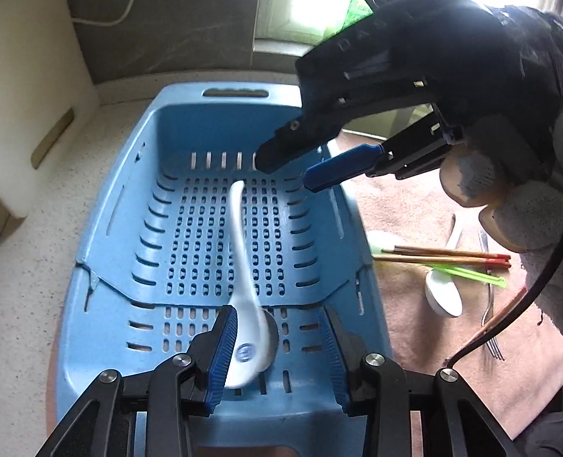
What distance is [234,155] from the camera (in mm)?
280

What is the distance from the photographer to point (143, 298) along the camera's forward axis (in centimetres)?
17.7

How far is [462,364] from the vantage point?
6.18 inches

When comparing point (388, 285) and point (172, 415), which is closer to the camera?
point (172, 415)

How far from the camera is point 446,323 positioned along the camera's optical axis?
179 mm

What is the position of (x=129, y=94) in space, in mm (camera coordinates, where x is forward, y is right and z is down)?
(355, -272, -250)

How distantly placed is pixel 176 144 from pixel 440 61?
0.259 m

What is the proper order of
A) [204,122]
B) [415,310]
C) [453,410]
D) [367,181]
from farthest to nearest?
[367,181] > [204,122] > [415,310] > [453,410]

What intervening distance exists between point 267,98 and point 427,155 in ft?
0.582

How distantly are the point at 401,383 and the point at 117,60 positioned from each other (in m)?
0.525

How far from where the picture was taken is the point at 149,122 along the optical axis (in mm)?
208

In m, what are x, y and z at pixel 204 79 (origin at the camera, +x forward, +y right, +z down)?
(0.366, -0.129, -0.255)

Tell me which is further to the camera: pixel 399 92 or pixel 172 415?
pixel 399 92

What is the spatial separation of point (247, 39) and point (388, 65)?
0.365 metres

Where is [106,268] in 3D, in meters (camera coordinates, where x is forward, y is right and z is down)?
(0.138, -0.117, 0.025)

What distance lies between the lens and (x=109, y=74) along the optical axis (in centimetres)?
31.7

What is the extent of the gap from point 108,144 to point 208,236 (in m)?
0.234

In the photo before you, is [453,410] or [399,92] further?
[399,92]

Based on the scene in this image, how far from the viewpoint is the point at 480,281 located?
0.193 metres

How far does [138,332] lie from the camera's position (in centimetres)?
16.2

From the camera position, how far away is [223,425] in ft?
0.274

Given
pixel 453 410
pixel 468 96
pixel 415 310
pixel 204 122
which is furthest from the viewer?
pixel 204 122

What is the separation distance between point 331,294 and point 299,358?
0.054 meters
